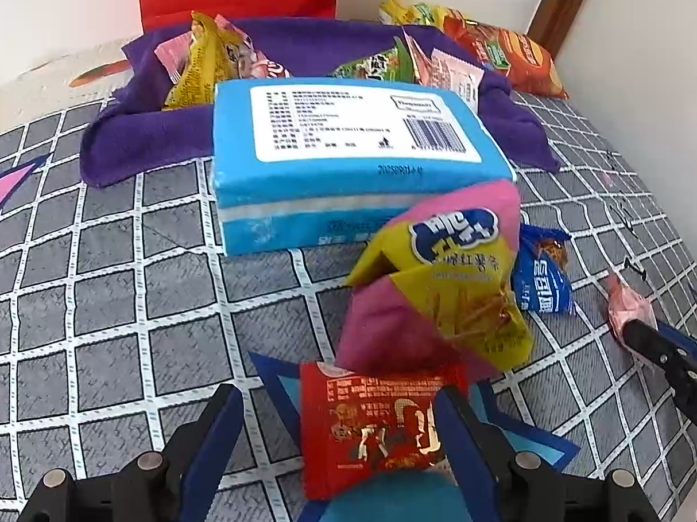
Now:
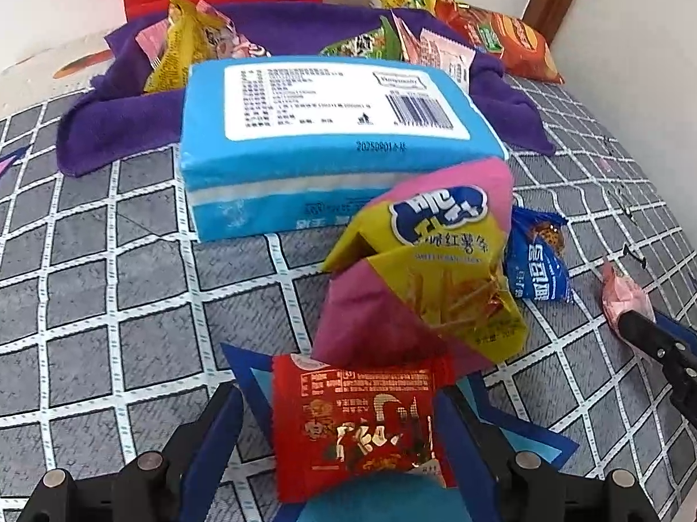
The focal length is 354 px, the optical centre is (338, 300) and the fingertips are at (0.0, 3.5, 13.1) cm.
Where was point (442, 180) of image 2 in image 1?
[456, 202]
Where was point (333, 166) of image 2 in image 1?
[356, 188]
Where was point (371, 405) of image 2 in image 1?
[392, 409]
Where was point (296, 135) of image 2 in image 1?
[322, 158]
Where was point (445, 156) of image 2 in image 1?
[459, 179]
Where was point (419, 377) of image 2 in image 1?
[435, 383]
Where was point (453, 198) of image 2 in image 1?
[467, 220]
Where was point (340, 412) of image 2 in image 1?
[364, 415]
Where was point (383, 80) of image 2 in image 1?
[400, 103]
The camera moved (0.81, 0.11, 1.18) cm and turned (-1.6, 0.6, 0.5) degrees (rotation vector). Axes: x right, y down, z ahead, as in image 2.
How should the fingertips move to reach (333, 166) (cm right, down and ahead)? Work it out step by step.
Same point in image 1: (356, 188)
Lens distortion: small
Corrected for the turn = (356, 188) rotated by (1.6, -0.6, -0.5) degrees = (351, 177)
Shift in x = 351 − 333 = 18 px
Pixels from centre = 351 − 338 = 13 px
Depth = (focal length × move right − pixels from centre × move ahead) ÷ shift = (354 × 0.81 − 13 × 1.18) ÷ 18 = (286.74 − 15.34) ÷ 18 = 271.4 ÷ 18 = 15.1 cm
Right of the camera ≈ -0.2 cm
Down from the camera ≈ -6.0 cm
From the fingertips = (right, down, depth) − fingertips = (-0.2, -6.0, 15.1) − (0.0, 3.5, 13.1) = (-0.2, -9.5, 2.0) cm
If I closed now, would that point be between the fingertips? no
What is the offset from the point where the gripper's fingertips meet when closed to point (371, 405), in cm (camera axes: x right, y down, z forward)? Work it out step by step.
Same point in image 1: (392, 409)
Lens distortion: small
Corrected for the turn = (392, 409) rotated by (1.6, -0.6, -0.5) degrees = (389, 398)
Shift in x = 389 − 371 = 18 px
Pixels from centre = 389 − 338 = 51 px
Depth = (focal length × move right − pixels from centre × move ahead) ÷ shift = (354 × 0.81 − 51 × 1.18) ÷ 18 = (286.74 − 60.18) ÷ 18 = 226.56 ÷ 18 = 12.6 cm
Right of the camera ≈ 1.2 cm
Down from the camera ≈ 3.9 cm
From the fingertips = (right, down, depth) − fingertips = (1.2, 3.9, 12.6) − (0.0, 3.5, 13.1) = (1.2, 0.4, -0.5) cm
If I closed now, would that point be between the fingertips? yes
